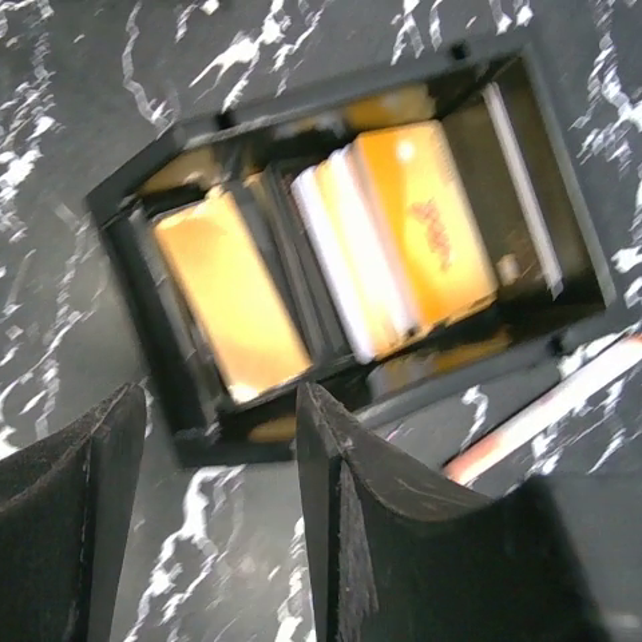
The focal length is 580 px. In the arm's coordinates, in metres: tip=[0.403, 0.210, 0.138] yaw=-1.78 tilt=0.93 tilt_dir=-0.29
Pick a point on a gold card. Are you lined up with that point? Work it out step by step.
Gold card: pixel (216, 266)
Where the gripper would land if it went straight down: (201, 382)
Error right in the image ≈ 0.007 m
Error up in the image ≈ 0.049 m
Image right, in the arm's axes = (cos(yaw), sin(yaw)) = (cos(-1.78), sin(-1.78)) = (-0.208, -0.978)
Image up, in the arm's axes = (-sin(yaw), cos(yaw)) = (0.978, -0.208)
Move = error right × image right + error up × image up = 0.007 × (-0.208, -0.978) + 0.049 × (0.978, -0.208) = (0.046, -0.017) m
Target = tip + move = (0.403, 0.210) + (0.046, -0.017) = (0.449, 0.193) m
Length of the move = √(0.046² + (-0.017)²) = 0.049 m
Lined up (within 0.02 m)? 0.049 ≥ 0.02, so no
